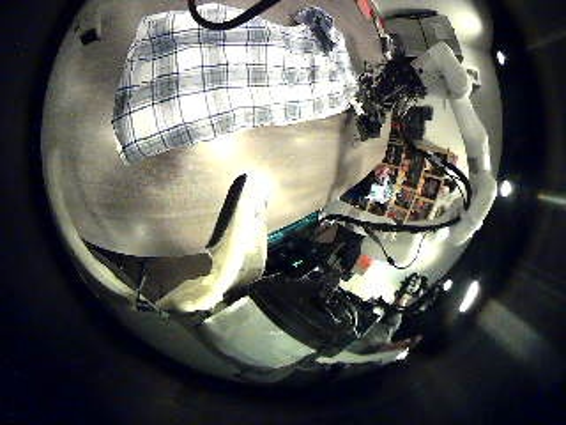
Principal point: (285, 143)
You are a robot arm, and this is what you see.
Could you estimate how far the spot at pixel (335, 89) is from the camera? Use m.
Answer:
0.309m
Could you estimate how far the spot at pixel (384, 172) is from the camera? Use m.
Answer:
1.510m
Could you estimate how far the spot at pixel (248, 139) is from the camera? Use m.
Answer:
0.223m
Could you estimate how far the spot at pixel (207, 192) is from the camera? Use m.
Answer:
0.192m
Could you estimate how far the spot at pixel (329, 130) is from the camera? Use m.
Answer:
0.352m
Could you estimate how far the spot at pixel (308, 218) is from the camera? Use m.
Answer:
0.517m
